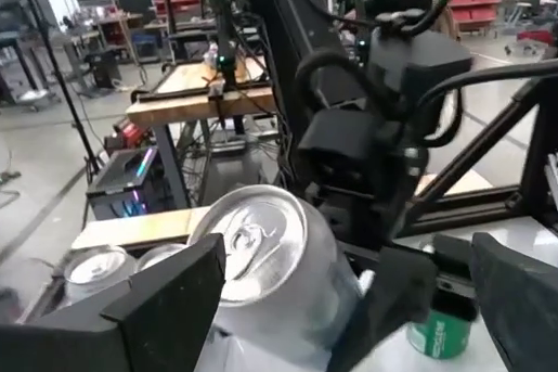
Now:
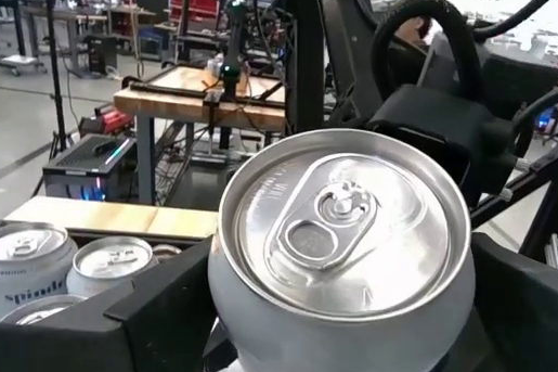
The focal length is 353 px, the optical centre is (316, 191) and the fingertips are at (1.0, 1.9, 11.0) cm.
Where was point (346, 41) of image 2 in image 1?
[304, 36]
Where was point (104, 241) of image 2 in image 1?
[155, 251]
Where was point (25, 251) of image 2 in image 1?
[99, 271]
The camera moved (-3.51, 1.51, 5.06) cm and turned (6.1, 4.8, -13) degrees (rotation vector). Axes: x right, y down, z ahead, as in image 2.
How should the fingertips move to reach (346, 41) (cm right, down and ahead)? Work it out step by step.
In image 1: (304, 36)
Lens distortion: small
Corrected for the turn = (304, 36) rotated by (-6.1, -4.8, 13) degrees = (305, 76)
Shift in x = 305 - 346 = -41 px
Pixels from centre = 305 - 316 = -11 px
Depth = (focal length * move right - pixels from centre * move ahead) / shift = (353 * (-3.51) - (-11) * 5.06) / (-41) = (-1239.03 - (-55.66)) / (-41) = -1183.37 / (-41) = 28.9 cm
Right of the camera = (x - centre x) * depth / focal length = (346 - 316) * 28.9 / 353 = 2.5 cm
Down from the camera = (y - centre y) * depth / focal length = (41 - 191) * 28.9 / 353 = -12.3 cm
Offset = (right, down, depth) - fingertips = (2.5, -12.3, 28.9) - (1.0, 1.9, 11.0) = (1.5, -14.2, 17.9) cm
Between the fingers? no
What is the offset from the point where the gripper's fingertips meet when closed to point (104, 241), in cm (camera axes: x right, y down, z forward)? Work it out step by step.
In image 1: (155, 251)
Lens distortion: small
Corrected for the turn = (155, 251) rotated by (-6.1, -4.8, 13) degrees = (100, 250)
Shift in y = 250 - 241 = 9 px, too small to triangulate
Depth by eye: about 28.1 cm
Right of the camera: about -17.1 cm
Down from the camera: about 4.0 cm
Offset = (right, down, depth) - fingertips = (-17.1, 4.0, 28.1) - (1.0, 1.9, 11.0) = (-18.1, 2.1, 17.1) cm
Between the fingers? no
